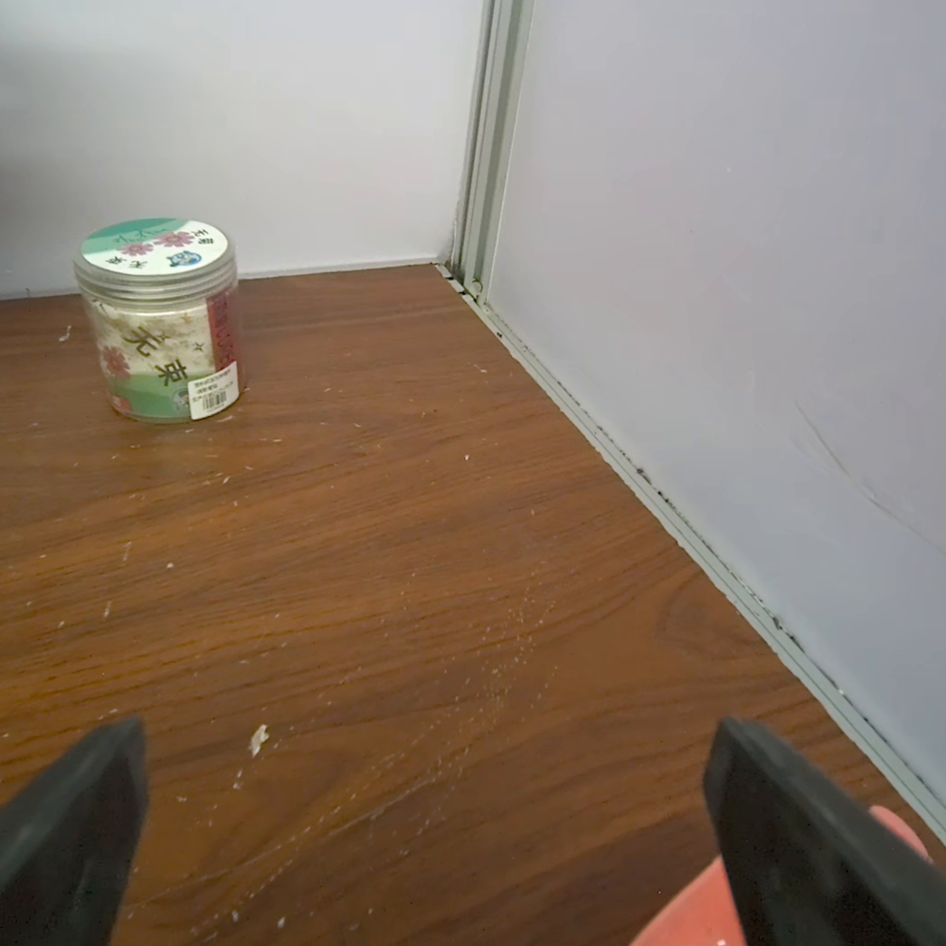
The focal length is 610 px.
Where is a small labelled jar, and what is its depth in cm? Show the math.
Position in the image: (165, 330)
Opposite edges: (152, 219), (165, 422)
Apparent span = sqrt((165 - 152)**2 + (422 - 219)**2) = 203 px
Actual span ~ 11.4 cm
Depth = focal length * actual span / apparent span = 610 * 11.4 / 203 = 34.3 cm
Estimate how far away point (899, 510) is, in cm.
25.7
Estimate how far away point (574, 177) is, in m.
0.442
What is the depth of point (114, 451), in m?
0.349
